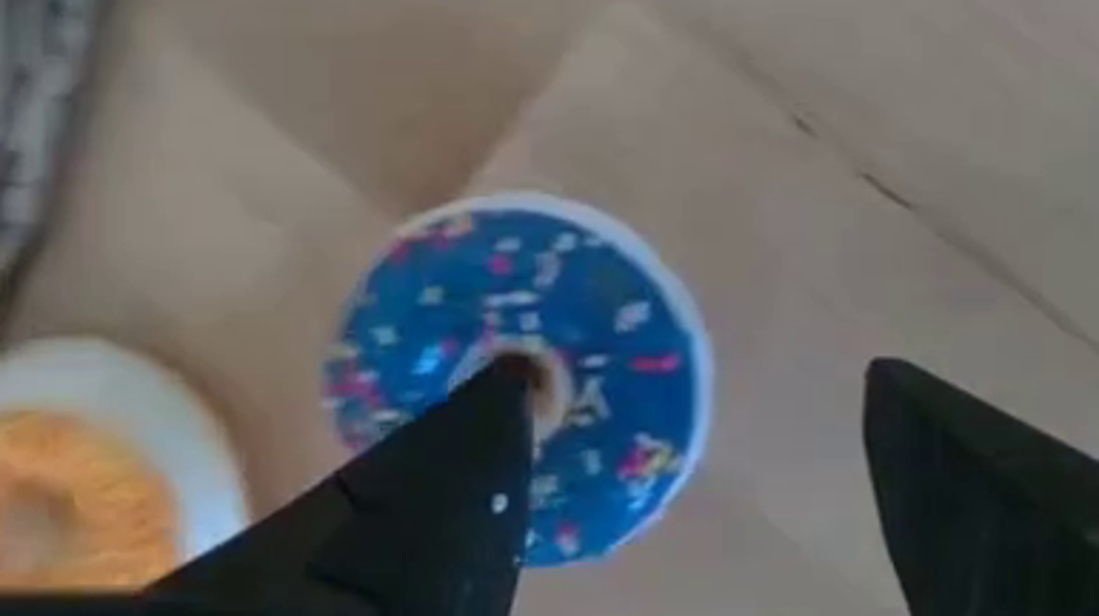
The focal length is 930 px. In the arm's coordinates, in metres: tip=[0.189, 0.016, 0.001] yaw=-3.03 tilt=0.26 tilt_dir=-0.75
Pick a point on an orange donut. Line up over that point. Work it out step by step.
Orange donut: pixel (27, 494)
Going straight down, the gripper lands at: (737, 353)
Error right in the picture ~ -0.096 m
Error up in the picture ~ -0.017 m
Picture right, in the arm's axes = (cos(yaw), sin(yaw)) = (cos(-3.03), sin(-3.03)) = (-0.994, -0.111)
Picture up, in the arm's axes = (-sin(yaw), cos(yaw)) = (0.111, -0.994)
Move = error right * picture right + error up * picture up = -0.096 * (-0.994, -0.111) + (-0.017) * (0.111, -0.994) = (0.094, 0.028) m
Goal = tip + move = (0.189, 0.016) + (0.094, 0.028) = (0.283, 0.044) m
Distance to move = sqrt(0.094**2 + 0.028**2) = 0.098 m
Lined up to begin with (within 0.02 m)? 0.098 >= 0.02, so no
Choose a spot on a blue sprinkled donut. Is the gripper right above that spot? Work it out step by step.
Blue sprinkled donut: pixel (578, 369)
Going straight down, the gripper lands at: (737, 353)
Error right in the picture ~ -0.018 m
Error up in the picture ~ 0.004 m
Picture right, in the arm's axes = (cos(yaw), sin(yaw)) = (cos(-3.03), sin(-3.03)) = (-0.994, -0.111)
Picture up, in the arm's axes = (-sin(yaw), cos(yaw)) = (0.111, -0.994)
Move = error right * picture right + error up * picture up = -0.018 * (-0.994, -0.111) + 0.004 * (0.111, -0.994) = (0.018, -0.002) m
Goal = tip + move = (0.189, 0.016) + (0.018, -0.002) = (0.207, 0.014) m
Distance to move = sqrt(0.018**2 + (-0.002)**2) = 0.018 m
Lined up (within 0.02 m)? 0.018 < 0.02, so yes
